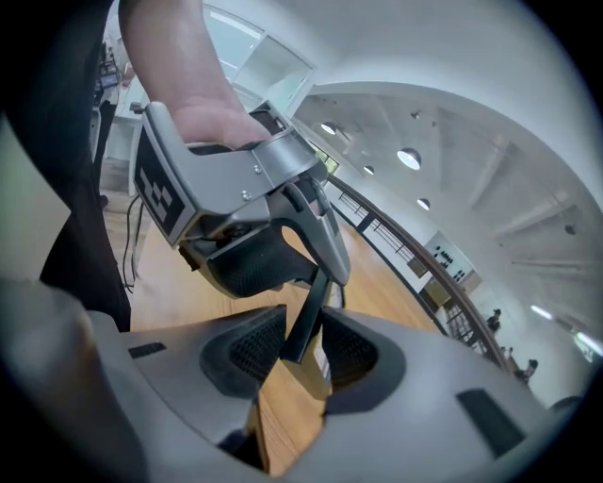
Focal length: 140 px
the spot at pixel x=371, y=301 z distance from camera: 402 millimeters
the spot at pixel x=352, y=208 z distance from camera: 6423 millimeters
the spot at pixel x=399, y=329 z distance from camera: 49 millimeters
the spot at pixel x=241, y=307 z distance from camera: 198 millimeters
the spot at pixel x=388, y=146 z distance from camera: 3854 millimeters
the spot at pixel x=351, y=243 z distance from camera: 707 millimeters
